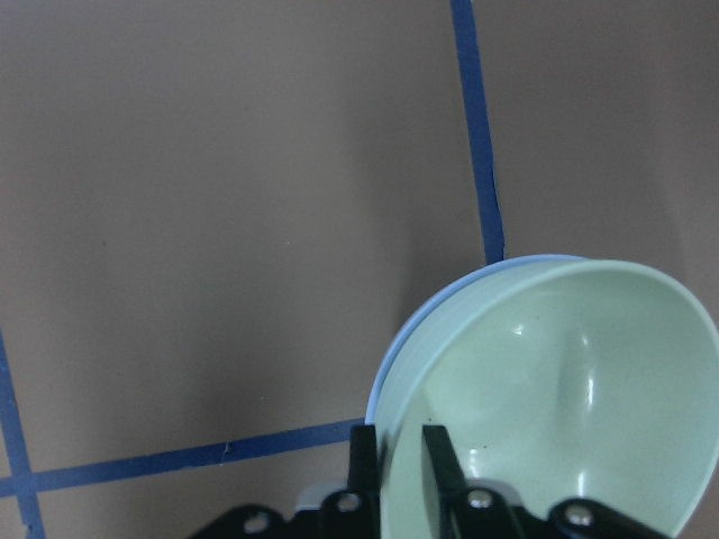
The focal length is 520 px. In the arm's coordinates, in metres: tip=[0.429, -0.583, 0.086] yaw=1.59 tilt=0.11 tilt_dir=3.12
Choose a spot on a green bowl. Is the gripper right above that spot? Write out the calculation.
Green bowl: pixel (567, 373)
Where the gripper would land: (400, 457)
Offset right in the image ≈ 0.075 m
Offset up in the image ≈ 0.012 m
Image right, in the arm's axes = (cos(yaw), sin(yaw)) = (cos(1.59), sin(1.59)) = (-0.019, 1.000)
Image up, in the arm's axes = (-sin(yaw), cos(yaw)) = (-1.000, -0.019)
Move = offset right × image right + offset up × image up = 0.075 × (-0.019, 1.000) + 0.012 × (-1.000, -0.019) = (-0.013, 0.075) m
New position = tip + move = (0.429, -0.583) + (-0.013, 0.075) = (0.416, -0.508) m
Length of the move = √((-0.013)² + 0.075²) = 0.076 m
Lined up (within 0.02 m)? 0.076 ≥ 0.02, so no
